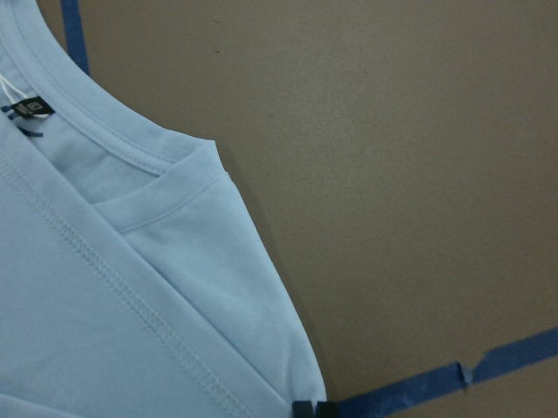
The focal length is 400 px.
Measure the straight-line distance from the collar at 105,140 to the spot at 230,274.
9.5 cm
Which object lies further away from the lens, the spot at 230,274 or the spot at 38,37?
The spot at 38,37
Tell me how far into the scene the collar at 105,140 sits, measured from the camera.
20.2 cm
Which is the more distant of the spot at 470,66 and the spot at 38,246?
The spot at 470,66
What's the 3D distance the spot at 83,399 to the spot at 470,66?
24.1 cm
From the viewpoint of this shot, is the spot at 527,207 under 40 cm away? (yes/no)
Yes
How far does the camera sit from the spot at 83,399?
16.0 cm
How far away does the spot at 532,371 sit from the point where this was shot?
16.0 cm
